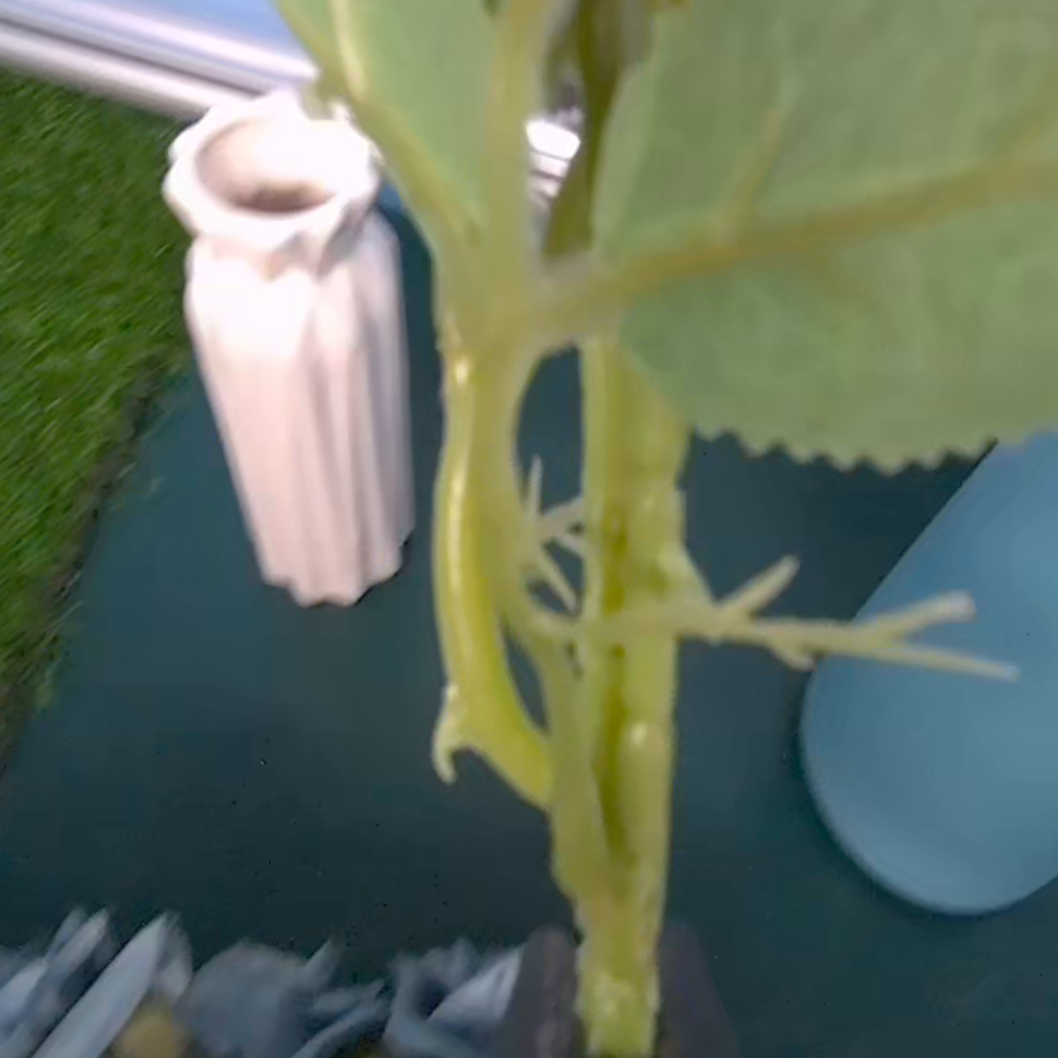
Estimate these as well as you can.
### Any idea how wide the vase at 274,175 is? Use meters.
The vase at 274,175: about 0.059 m.

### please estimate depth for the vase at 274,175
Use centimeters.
About 27.6 cm from the camera.

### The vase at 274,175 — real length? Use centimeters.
Roughly 16.4 cm.

